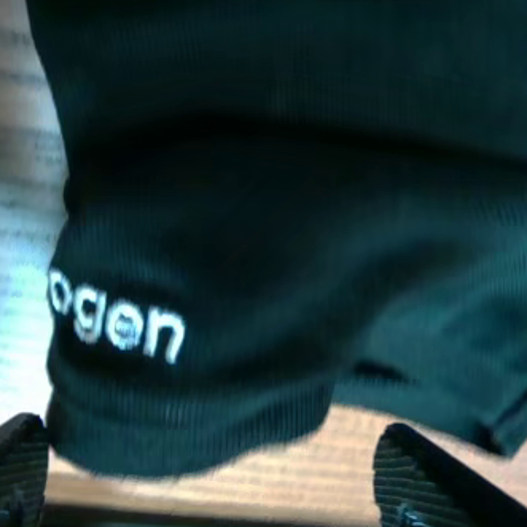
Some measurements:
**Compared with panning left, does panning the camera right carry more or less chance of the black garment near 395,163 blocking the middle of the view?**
more

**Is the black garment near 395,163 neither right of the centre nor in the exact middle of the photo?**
no

